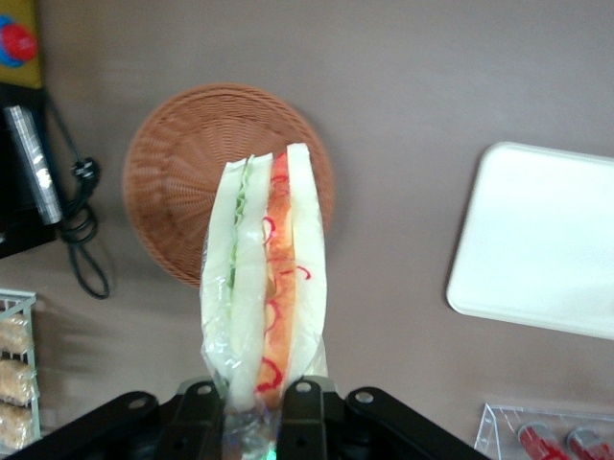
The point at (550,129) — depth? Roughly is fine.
~21 in
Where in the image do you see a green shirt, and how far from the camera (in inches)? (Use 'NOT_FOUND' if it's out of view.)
NOT_FOUND
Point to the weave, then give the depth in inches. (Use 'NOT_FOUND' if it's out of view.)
(183,183), 22 in
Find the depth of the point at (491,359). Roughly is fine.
~24 in
